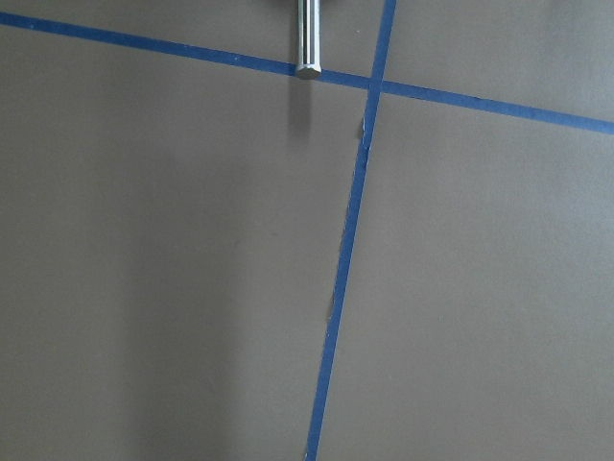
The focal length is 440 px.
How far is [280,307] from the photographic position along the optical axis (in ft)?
1.238

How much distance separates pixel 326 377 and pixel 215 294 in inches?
4.69

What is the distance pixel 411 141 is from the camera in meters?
0.378

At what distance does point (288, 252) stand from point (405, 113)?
154 millimetres

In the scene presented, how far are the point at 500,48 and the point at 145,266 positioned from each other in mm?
353

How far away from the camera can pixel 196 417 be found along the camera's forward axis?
37.7 centimetres

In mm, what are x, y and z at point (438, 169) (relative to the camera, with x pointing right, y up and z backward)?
(112, 51, -379)

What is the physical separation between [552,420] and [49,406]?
0.434 meters

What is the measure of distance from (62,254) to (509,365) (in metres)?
0.393

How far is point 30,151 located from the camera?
365 mm

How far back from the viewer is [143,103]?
0.368 meters

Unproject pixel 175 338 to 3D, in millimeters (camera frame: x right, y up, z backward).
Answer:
(-112, -92, -374)

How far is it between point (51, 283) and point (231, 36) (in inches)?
10.04

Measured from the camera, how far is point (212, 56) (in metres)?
0.369

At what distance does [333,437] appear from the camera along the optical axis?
38.3 cm

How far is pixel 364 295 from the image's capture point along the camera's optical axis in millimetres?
380

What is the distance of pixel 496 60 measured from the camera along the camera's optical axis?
379 millimetres

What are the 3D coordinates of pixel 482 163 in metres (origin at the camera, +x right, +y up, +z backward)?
(0.149, 0.056, -0.381)
